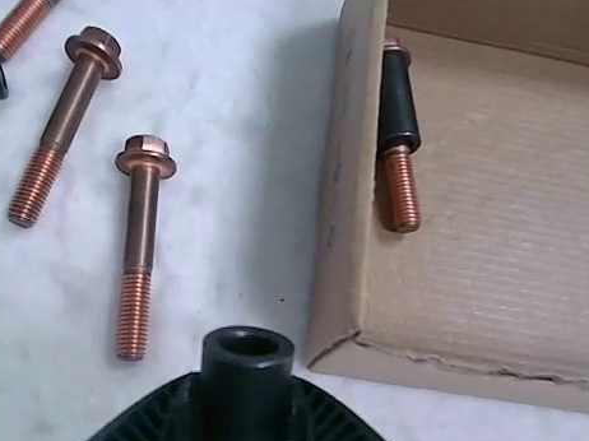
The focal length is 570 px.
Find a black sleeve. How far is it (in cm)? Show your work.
Position in the image: (245, 368)
Edges: (193, 416), (291, 423)
Size in pixels = sqrt((291 - 193)^2 + (423 - 416)^2) = 98 px
True size: about 2.1 cm
Depth = focal length * true size / size in pixels = 570 * 2.1 / 98 = 12.2 cm
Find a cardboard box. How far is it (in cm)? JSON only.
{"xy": [346, 190], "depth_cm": 17.1}
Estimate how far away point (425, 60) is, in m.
0.232
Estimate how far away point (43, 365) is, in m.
0.181
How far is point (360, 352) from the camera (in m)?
0.153
